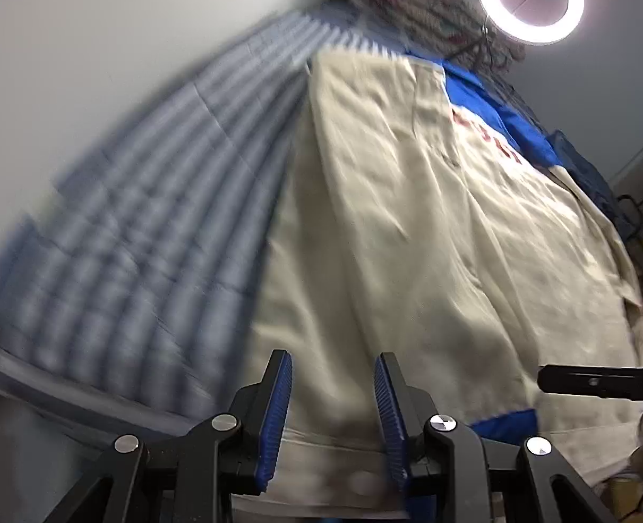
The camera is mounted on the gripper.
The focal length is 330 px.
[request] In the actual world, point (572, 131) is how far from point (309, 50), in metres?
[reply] Measured in 3D, the distance from point (572, 131) to point (309, 50) is 1.843 m.
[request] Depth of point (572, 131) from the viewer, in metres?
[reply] Relative to the camera, point (572, 131) sits at a depth of 1.425 m.
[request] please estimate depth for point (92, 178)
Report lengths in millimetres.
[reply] In this image, the depth of point (92, 178) is roughly 184 mm.
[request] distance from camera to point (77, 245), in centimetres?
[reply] The camera is separated from point (77, 245) by 15.8 cm.
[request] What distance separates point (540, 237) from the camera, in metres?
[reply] Seen from the camera, point (540, 237) lies at a depth of 0.375 m.
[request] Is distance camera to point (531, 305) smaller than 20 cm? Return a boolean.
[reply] False
